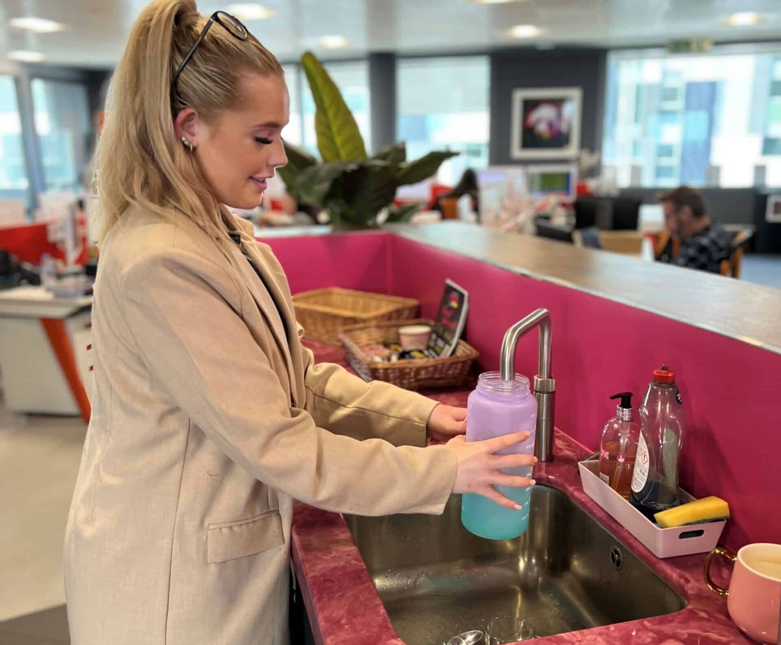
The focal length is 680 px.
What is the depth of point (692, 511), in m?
0.969
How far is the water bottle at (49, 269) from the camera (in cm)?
393.0
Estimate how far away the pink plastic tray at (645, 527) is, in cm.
98.3
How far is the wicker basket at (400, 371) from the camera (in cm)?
169.9
